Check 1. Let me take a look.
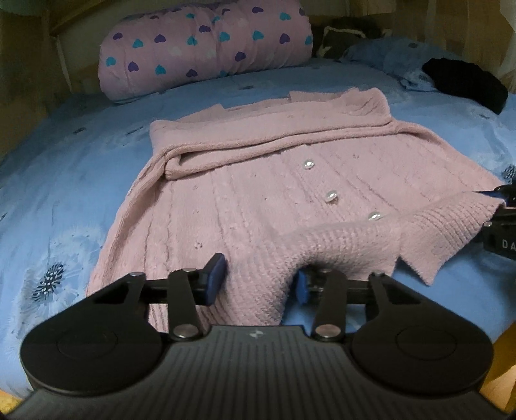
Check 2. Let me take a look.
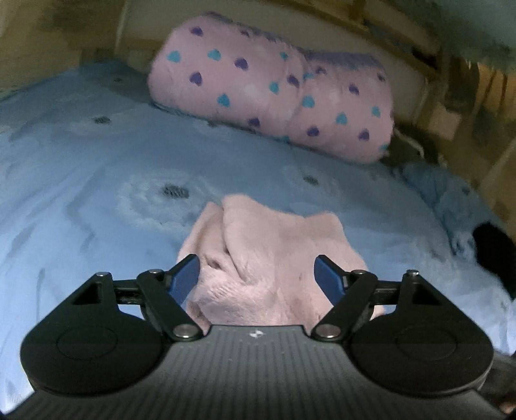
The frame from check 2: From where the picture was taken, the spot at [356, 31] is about 95.3 centimetres away.
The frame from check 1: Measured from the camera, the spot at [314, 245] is 12.8 centimetres away.
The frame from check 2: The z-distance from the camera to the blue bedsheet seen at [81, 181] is 31.8 centimetres.
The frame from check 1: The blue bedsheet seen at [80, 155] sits 44.7 centimetres from the camera.
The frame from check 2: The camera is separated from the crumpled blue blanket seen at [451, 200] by 70.1 centimetres.
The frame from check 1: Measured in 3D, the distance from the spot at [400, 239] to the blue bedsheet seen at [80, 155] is 61.1 centimetres.
